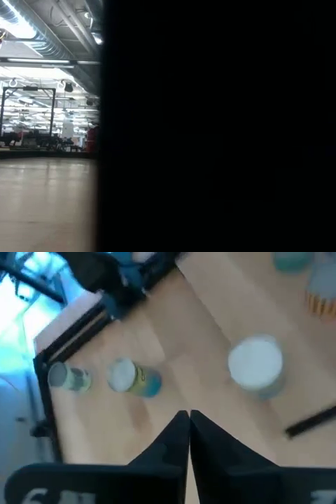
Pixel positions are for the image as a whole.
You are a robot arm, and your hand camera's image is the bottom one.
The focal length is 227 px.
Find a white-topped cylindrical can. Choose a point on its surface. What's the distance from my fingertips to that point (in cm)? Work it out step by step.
Where the fingertips would meet: at (186, 419), depth ≈ 11.0 cm
White-topped cylindrical can: at (256, 363), depth ≈ 27.0 cm
Forward = object depth - fingertip depth = 27.0 - 11.0 = 16.0 cm
Right of the fingertips ≈ 9.9 cm
Down from the fingertips ≈ -3.9 cm
Total distance = sqrt(forward^2 + right^2 + down^2) = sqrt(16.0^2 + 9.9^2 + (-3.9)^2) = 19.2 cm
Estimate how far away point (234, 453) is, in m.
0.065
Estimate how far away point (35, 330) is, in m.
2.392
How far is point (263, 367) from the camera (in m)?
0.264
